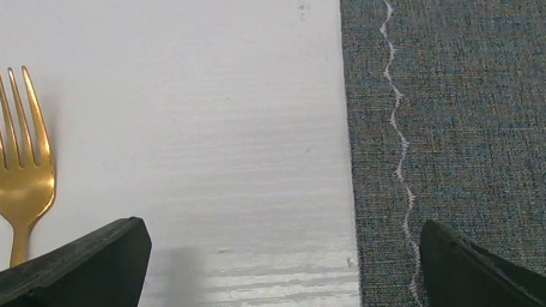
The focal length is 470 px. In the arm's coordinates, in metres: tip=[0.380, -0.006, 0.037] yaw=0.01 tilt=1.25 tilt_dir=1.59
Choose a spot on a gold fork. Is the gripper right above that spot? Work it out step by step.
Gold fork: at (25, 178)
Where the gripper would land: (287, 247)
Error right in the picture ≈ -0.106 m
Error up in the picture ≈ 0.026 m
Picture right, in the arm's axes = (cos(yaw), sin(yaw)) = (cos(0.01), sin(0.01)) = (1.000, 0.010)
Picture up, in the arm's axes = (-sin(yaw), cos(yaw)) = (-0.010, 1.000)
Move = error right * picture right + error up * picture up = -0.106 * (1.000, 0.010) + 0.026 * (-0.010, 1.000) = (-0.106, 0.025) m
New position = tip + move = (0.380, -0.006) + (-0.106, 0.025) = (0.274, 0.019) m
Length of the move = sqrt((-0.106)^2 + 0.025^2) = 0.109 m
Lined up (within 0.02 m)? 0.109 >= 0.02, so no
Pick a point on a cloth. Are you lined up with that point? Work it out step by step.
Cloth: at (508, 8)
Where the gripper would land: (287, 247)
Error right in the picture ≈ 0.099 m
Error up in the picture ≈ 0.109 m
Picture right, in the arm's axes = (cos(yaw), sin(yaw)) = (cos(0.01), sin(0.01)) = (1.000, 0.010)
Picture up, in the arm's axes = (-sin(yaw), cos(yaw)) = (-0.010, 1.000)
Move = error right * picture right + error up * picture up = 0.099 * (1.000, 0.010) + 0.109 * (-0.010, 1.000) = (0.098, 0.110) m
New position = tip + move = (0.380, -0.006) + (0.098, 0.110) = (0.478, 0.104) m
Length of the move = sqrt(0.098^2 + 0.110^2) = 0.147 m
Lined up (within 0.02 m)? 0.147 >= 0.02, so no
